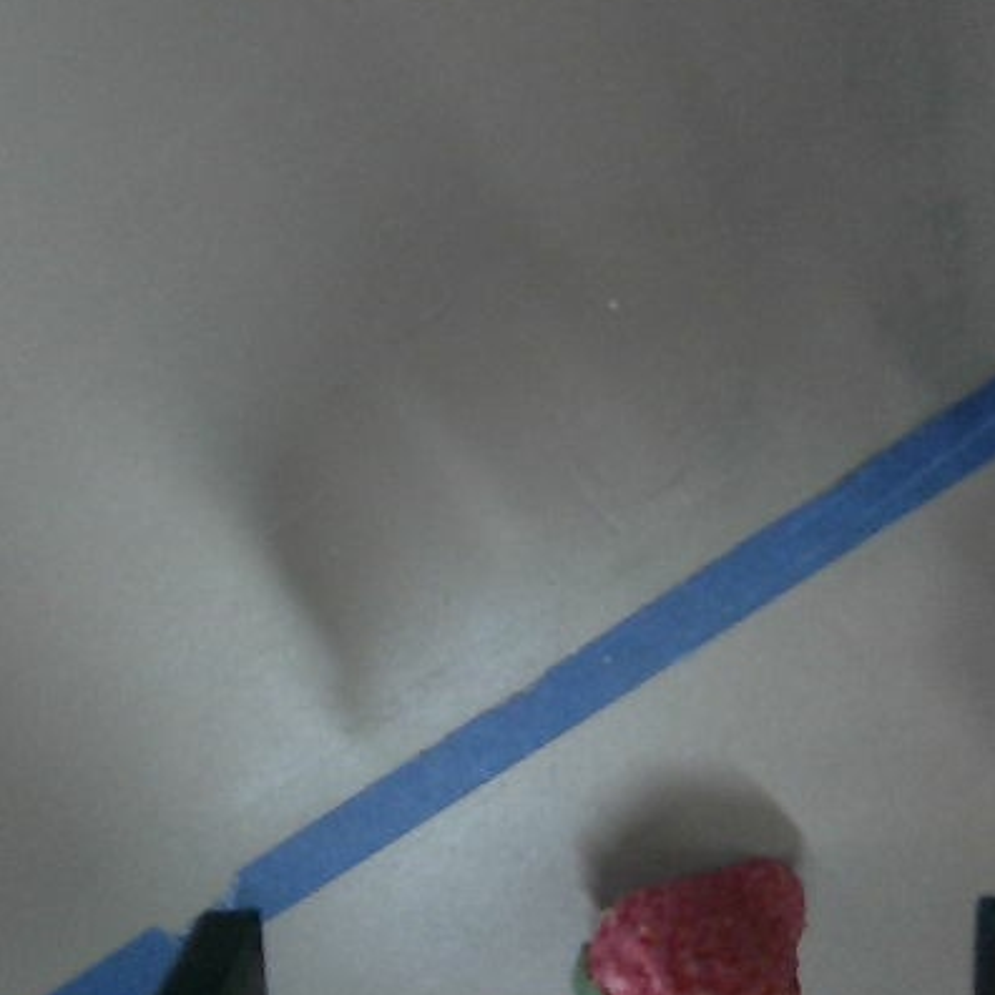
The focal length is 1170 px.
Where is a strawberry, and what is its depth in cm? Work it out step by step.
Pixel: (689, 963)
Opposite edges: (576, 983), (797, 983)
Apparent size = 797 − 576 = 221 px
Real size ≈ 3.1 cm
Distance = focal length × real size ÷ apparent size = 1170 × 3.1 ÷ 221 = 16.4 cm
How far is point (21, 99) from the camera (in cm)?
14.7
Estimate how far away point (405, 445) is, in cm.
16.0
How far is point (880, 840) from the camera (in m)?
0.179
